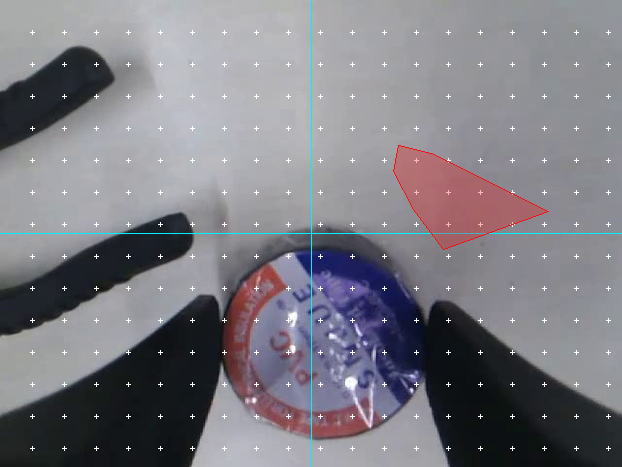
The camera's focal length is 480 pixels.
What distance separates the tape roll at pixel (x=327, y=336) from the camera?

12.0 centimeters

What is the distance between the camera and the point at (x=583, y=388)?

13.6 centimeters

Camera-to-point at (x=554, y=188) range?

12.4 centimeters

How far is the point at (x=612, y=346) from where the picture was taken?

13.3 centimeters

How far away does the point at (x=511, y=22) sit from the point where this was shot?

11.6 centimeters

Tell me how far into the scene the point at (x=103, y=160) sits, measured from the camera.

12.8 centimeters

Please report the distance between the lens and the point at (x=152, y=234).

11.4 centimeters

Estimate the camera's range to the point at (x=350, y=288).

11.6 centimeters

